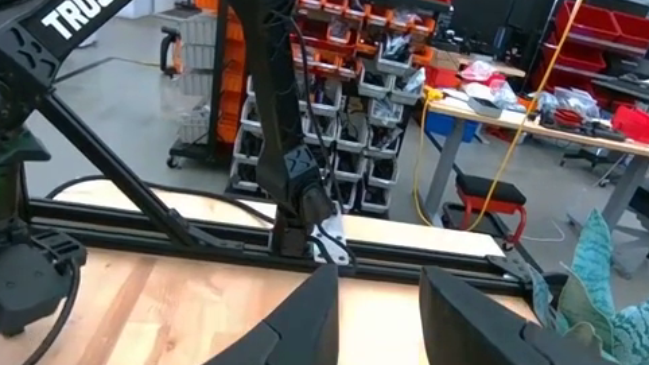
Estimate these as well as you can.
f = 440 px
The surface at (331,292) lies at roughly 0.09 m from the camera.
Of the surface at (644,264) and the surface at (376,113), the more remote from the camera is the surface at (644,264).
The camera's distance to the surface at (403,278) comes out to 0.61 m.
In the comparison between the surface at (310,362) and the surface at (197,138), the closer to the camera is the surface at (310,362).
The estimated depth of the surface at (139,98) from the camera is 3.63 m.
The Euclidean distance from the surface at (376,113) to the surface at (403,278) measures 1.59 m.
